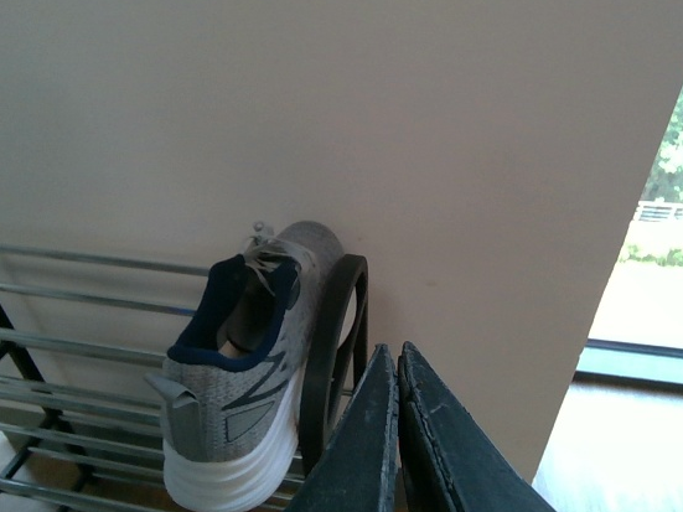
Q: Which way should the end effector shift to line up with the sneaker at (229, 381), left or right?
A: left
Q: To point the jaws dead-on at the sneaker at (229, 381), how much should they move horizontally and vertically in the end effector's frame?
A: left: 7.3 cm, then down: 11.7 cm
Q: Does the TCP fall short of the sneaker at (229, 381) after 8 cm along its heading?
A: yes
